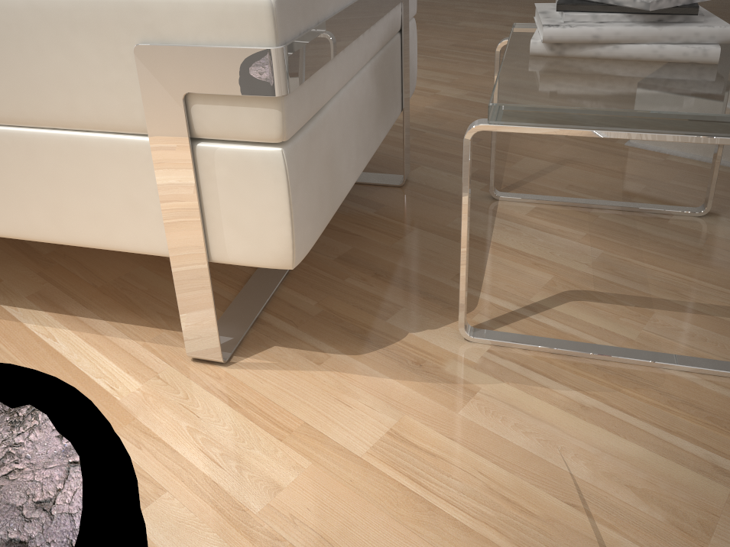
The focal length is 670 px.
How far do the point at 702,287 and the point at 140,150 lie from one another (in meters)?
0.97

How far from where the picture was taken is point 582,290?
3.97 ft

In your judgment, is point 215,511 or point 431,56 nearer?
point 215,511

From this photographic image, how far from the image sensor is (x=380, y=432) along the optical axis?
95 centimetres

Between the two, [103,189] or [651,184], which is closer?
[103,189]

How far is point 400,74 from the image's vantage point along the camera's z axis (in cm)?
144

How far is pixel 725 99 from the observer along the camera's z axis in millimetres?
864

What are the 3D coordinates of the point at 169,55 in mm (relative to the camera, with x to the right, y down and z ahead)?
(-245, -271, 805)

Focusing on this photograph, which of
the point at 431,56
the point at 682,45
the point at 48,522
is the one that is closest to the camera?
the point at 48,522

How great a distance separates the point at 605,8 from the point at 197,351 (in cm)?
85

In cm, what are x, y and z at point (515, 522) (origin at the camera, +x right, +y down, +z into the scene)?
(17, 28, 82)

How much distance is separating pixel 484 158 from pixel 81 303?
103 cm

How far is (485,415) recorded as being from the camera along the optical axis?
0.96m

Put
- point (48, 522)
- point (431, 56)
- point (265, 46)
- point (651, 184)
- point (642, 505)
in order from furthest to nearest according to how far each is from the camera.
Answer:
point (431, 56) → point (651, 184) → point (642, 505) → point (265, 46) → point (48, 522)

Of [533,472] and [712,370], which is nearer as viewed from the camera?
[533,472]

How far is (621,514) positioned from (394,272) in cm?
59

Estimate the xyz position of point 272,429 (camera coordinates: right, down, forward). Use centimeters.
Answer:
(-13, 21, 96)

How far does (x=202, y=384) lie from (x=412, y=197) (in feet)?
2.33

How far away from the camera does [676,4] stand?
3.29 feet

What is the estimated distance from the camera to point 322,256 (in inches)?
52.8

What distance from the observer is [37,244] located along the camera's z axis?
1.42 m

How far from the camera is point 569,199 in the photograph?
1.50 metres

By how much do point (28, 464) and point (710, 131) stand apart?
81 cm
